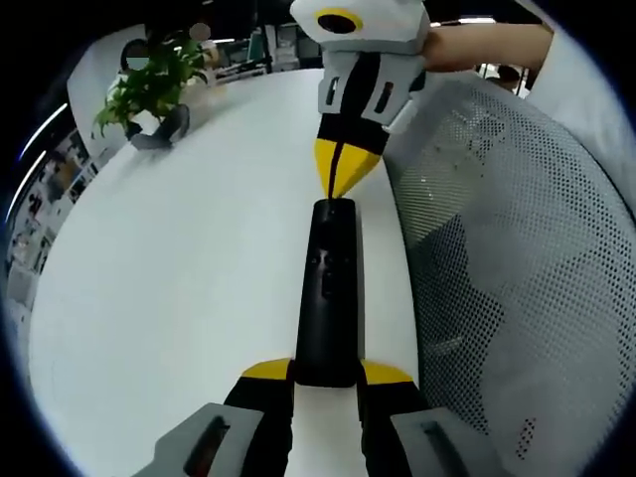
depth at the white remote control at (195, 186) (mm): Not in the image.
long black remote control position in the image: (328, 288)
